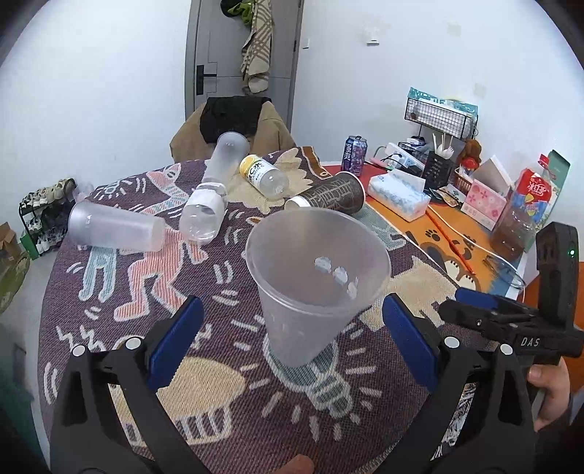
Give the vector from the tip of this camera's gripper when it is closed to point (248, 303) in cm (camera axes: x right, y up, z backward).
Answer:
(-5.4, -5.3, -14.0)

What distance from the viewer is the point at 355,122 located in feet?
3.906

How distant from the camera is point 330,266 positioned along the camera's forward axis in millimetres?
181

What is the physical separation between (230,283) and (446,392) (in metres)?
0.279

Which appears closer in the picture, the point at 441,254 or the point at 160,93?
the point at 441,254

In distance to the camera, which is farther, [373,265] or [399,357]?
[399,357]

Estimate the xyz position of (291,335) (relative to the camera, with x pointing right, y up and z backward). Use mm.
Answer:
(0, -67, -138)

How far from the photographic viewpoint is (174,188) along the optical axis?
48.0 centimetres

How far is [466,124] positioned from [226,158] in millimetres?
767

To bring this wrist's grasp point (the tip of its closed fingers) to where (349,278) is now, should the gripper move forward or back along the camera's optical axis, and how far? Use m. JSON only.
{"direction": "forward", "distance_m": 0.042}

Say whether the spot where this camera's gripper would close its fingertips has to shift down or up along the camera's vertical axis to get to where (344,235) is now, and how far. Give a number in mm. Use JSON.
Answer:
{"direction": "up", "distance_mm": 33}

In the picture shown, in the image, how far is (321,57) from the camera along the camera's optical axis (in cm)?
123.6

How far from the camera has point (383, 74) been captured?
0.878 meters

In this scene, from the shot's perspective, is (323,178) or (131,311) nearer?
(131,311)

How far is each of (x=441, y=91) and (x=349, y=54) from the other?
2.224ft

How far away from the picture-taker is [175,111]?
52.22 inches

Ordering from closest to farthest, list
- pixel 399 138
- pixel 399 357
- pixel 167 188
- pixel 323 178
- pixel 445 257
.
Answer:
pixel 399 357 < pixel 445 257 < pixel 167 188 < pixel 323 178 < pixel 399 138

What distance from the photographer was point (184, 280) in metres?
0.285

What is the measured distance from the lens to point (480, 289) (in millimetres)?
312

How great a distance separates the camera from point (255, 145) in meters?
0.928

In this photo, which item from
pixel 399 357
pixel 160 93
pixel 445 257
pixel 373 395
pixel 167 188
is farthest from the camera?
pixel 160 93

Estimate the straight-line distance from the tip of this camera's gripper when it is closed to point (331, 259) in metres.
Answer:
0.059

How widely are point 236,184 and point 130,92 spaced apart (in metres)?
1.465

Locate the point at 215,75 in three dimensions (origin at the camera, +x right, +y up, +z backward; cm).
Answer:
(-57.2, 118.2, -129.2)

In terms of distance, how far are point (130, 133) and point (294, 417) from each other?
186.3 cm

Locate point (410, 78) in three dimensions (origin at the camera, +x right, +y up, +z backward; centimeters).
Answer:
(55.9, 73.3, -76.1)

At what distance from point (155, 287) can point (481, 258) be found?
650 millimetres
